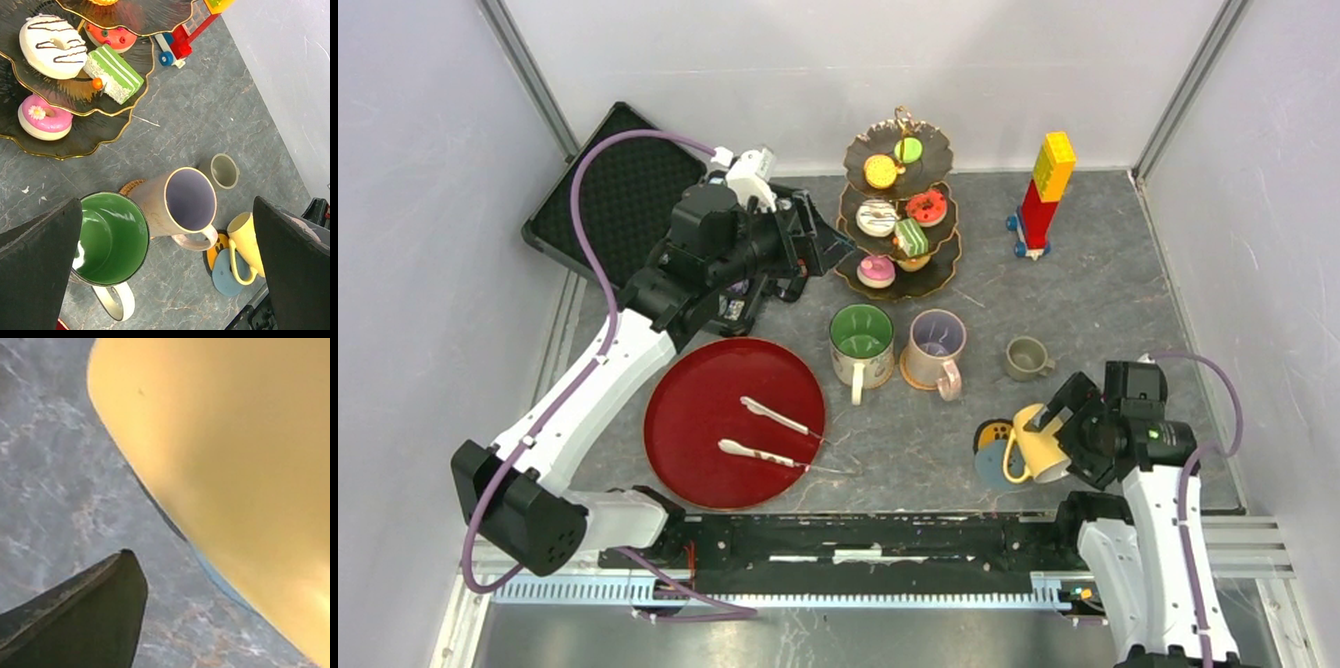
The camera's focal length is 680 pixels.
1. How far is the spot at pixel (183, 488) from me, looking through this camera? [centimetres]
13.6
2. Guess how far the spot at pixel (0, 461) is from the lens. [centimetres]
29.5
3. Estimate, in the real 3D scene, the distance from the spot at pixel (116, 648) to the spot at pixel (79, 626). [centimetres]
2.0
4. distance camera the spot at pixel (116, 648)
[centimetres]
13.9
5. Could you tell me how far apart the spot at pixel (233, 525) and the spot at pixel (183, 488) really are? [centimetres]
1.4
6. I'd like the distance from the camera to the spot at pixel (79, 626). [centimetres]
12.1
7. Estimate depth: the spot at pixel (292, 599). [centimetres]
12.3
